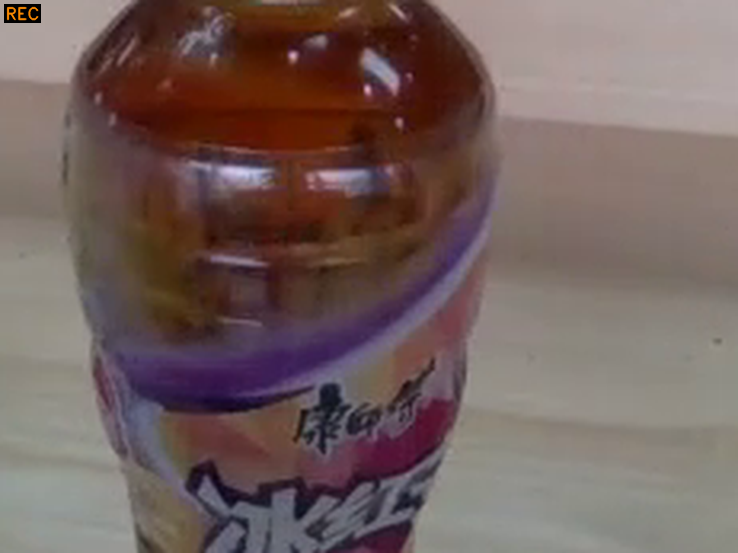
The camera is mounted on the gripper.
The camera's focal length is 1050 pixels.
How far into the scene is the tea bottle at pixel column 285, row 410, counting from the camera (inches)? 5.4 inches
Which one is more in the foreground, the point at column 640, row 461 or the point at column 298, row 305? the point at column 298, row 305
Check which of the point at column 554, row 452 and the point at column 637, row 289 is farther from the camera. the point at column 637, row 289
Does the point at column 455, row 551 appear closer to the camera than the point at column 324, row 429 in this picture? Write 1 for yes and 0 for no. 0
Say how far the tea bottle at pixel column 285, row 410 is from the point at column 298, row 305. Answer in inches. 0.7 inches
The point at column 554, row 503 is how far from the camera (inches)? 13.3 inches
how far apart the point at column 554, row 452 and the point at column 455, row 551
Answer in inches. 2.2 inches
